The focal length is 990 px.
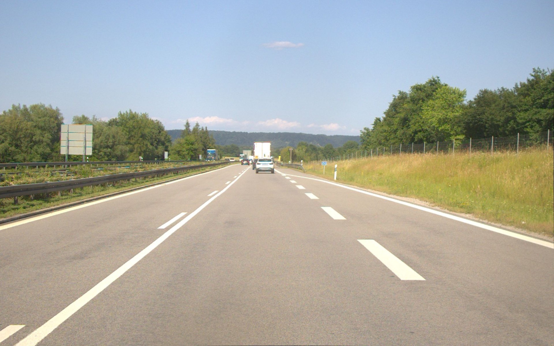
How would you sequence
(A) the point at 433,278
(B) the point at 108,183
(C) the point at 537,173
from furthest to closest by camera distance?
(B) the point at 108,183 > (C) the point at 537,173 > (A) the point at 433,278

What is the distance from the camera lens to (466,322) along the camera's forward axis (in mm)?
9137

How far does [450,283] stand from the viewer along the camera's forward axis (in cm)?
1199

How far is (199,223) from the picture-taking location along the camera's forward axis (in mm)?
22026

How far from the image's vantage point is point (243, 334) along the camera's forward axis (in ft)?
28.4

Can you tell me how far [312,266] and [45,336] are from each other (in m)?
5.91

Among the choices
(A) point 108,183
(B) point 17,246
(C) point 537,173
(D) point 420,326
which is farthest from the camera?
(A) point 108,183

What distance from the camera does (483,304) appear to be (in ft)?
33.5

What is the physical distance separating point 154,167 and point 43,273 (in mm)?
44381

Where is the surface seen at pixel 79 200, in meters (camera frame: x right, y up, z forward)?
(-6.10, -0.97, 30.79)

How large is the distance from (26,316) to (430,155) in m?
58.8

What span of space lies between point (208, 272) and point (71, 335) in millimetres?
4503

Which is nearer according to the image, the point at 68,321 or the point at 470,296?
the point at 68,321

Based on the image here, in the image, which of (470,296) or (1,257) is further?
(1,257)

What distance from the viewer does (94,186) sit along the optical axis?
38534 mm

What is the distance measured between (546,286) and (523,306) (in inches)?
67.9

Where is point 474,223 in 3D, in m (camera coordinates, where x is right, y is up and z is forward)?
(4.65, -1.25, 23.02)

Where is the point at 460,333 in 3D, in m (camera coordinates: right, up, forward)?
(1.59, -1.40, 8.52)

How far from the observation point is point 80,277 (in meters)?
12.5

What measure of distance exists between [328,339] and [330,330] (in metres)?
0.31

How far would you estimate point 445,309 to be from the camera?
998cm

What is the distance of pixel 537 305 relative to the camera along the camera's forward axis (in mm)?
10214

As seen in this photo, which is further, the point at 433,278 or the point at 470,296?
the point at 433,278
